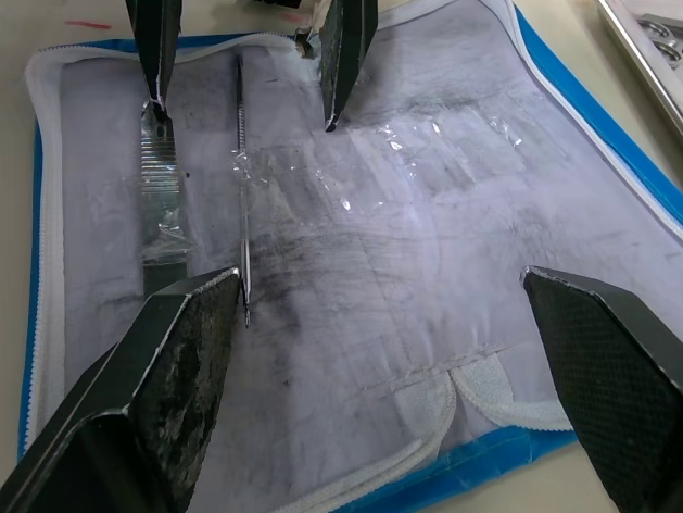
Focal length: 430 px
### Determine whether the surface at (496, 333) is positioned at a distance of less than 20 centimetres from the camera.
Yes.

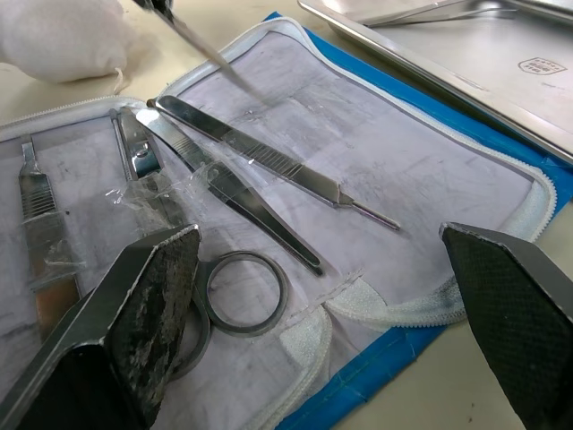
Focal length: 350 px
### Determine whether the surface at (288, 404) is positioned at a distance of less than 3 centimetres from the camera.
No.

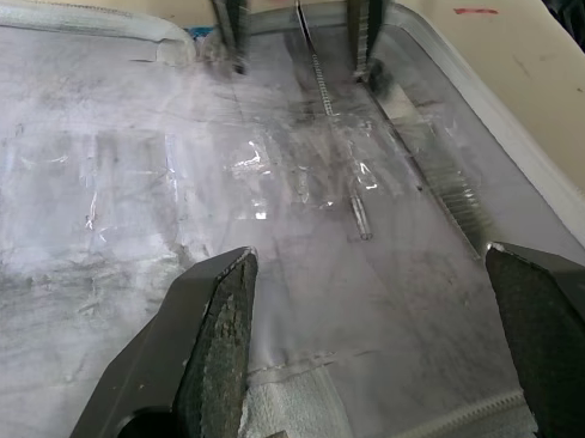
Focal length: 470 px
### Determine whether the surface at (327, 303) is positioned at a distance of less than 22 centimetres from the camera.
Yes.

